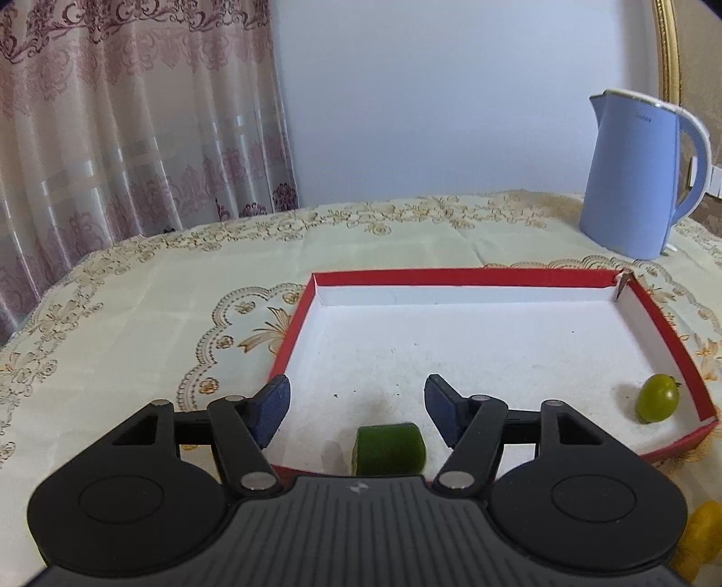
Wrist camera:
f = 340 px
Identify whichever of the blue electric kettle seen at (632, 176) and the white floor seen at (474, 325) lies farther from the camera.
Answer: The blue electric kettle
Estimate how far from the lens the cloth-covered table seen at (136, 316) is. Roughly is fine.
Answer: Approx. 33 cm
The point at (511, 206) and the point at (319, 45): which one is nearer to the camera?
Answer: The point at (511, 206)
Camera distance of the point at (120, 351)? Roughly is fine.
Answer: Approx. 28 cm
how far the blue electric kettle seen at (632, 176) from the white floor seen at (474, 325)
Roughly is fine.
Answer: Approx. 33 cm
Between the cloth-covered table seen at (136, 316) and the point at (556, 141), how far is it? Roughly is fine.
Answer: Approx. 115 cm
